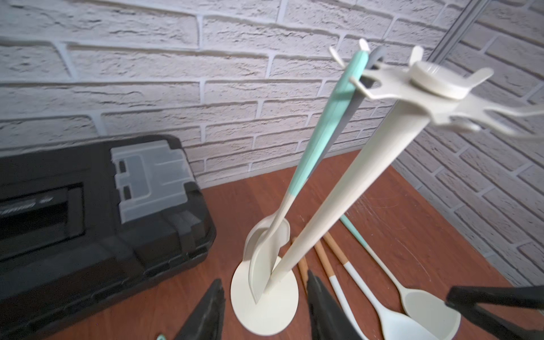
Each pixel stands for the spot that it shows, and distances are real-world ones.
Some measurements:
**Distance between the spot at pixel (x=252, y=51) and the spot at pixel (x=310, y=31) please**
12.2 cm or so.

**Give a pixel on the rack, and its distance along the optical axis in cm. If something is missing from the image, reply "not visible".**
(x=370, y=167), 12.2 cm

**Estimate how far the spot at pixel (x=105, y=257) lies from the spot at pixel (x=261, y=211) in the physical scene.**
Roughly 32.8 cm in a straight line.

